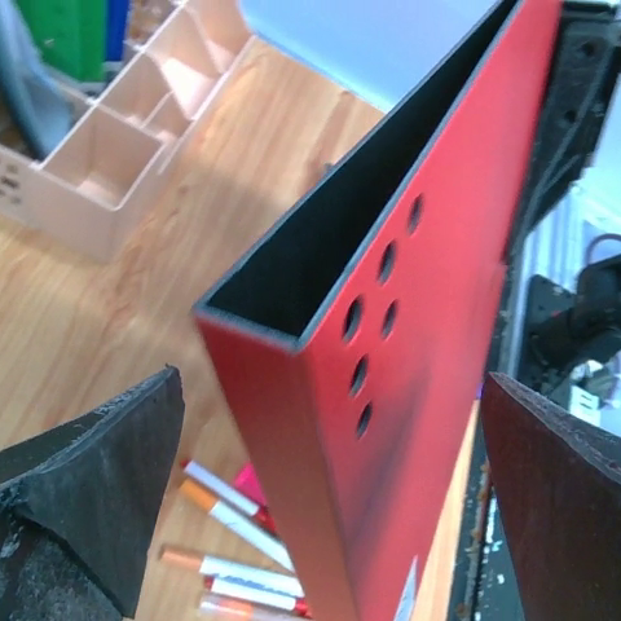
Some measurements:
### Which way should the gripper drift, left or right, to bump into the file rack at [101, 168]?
left

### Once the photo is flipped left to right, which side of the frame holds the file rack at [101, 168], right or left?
right

